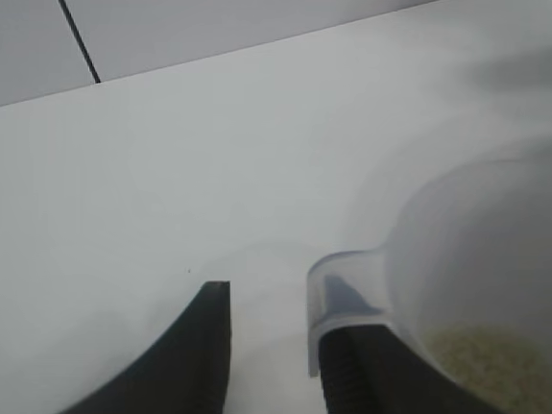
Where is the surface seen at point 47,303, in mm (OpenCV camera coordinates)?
(-100, 42, 220)

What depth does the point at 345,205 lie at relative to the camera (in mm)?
237

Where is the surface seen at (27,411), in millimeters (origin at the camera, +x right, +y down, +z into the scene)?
(-91, 75, 186)

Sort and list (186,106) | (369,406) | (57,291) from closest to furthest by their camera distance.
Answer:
(369,406), (57,291), (186,106)

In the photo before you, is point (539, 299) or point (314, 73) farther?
point (314, 73)

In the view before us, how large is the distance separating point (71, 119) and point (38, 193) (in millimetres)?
70

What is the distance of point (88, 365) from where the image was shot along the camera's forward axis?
0.643 feet

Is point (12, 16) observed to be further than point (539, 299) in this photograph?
Yes

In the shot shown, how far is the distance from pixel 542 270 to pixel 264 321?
0.110 m

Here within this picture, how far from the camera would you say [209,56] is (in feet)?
1.182

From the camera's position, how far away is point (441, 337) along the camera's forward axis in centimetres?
18.1

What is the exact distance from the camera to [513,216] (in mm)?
215

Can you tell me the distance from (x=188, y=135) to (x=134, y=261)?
0.094m

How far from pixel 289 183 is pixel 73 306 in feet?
0.377

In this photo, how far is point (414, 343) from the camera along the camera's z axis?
181 millimetres

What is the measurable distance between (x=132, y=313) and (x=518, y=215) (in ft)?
0.558

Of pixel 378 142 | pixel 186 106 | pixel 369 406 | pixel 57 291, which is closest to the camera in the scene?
pixel 369 406

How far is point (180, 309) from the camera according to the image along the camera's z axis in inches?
8.19

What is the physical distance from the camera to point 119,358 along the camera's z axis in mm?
196

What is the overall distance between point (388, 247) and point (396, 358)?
134mm

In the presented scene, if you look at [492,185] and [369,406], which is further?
[492,185]

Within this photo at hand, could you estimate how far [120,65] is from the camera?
1.137 feet

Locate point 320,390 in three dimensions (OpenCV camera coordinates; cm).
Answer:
(1.6, 6.4, 17.6)
